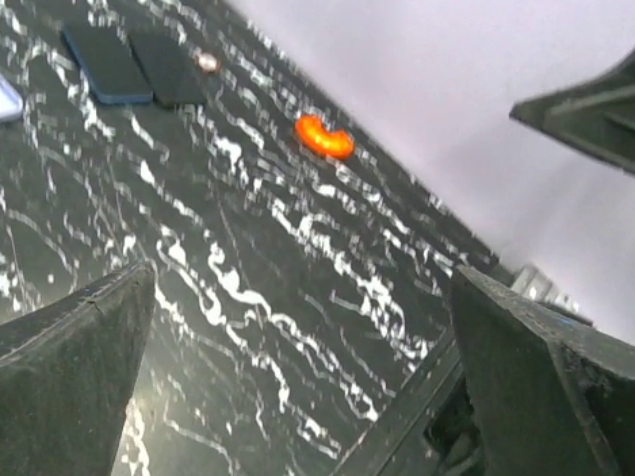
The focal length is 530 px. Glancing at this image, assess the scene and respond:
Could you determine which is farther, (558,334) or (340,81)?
(340,81)

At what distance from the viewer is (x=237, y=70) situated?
2.585 ft

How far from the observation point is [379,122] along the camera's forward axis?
85.3 centimetres

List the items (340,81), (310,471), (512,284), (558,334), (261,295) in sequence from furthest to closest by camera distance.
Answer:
1. (340,81)
2. (512,284)
3. (261,295)
4. (310,471)
5. (558,334)

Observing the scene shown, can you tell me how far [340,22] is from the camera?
0.82 meters

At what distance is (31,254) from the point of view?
1.525ft

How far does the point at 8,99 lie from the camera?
55.2cm

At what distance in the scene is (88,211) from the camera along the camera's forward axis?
20.42 inches

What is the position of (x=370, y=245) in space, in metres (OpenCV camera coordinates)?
(0.067, 0.009, 0.683)

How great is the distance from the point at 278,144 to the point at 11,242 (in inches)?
14.39

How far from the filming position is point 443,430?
550mm

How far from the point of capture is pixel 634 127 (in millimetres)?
320

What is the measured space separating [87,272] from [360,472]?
0.31m

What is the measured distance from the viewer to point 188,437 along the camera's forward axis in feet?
1.43

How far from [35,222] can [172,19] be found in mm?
446

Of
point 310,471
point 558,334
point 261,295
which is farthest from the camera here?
point 261,295

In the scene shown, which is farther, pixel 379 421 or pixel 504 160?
pixel 504 160

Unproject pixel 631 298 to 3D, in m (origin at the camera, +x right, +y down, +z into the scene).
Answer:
(0.444, 0.085, 0.755)

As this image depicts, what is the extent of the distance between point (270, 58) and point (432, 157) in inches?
12.10

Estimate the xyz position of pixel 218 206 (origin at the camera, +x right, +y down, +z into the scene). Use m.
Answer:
(-0.113, -0.037, 0.603)

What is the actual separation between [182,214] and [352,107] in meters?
0.40

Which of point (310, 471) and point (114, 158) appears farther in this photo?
point (114, 158)

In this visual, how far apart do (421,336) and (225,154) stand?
324 mm
